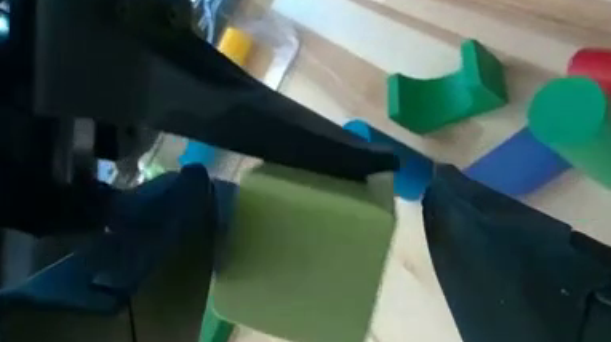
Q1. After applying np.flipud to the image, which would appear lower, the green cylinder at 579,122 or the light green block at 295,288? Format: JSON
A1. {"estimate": "the green cylinder"}

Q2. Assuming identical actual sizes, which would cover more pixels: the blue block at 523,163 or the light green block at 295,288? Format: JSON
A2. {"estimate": "the light green block"}

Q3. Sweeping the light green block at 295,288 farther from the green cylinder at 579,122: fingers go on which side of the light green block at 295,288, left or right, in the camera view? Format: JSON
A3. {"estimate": "right"}

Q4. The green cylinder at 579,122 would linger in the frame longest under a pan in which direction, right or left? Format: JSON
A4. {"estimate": "right"}

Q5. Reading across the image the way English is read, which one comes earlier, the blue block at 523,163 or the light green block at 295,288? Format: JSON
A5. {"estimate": "the light green block"}

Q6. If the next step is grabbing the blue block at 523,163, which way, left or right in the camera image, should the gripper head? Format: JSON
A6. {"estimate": "right"}

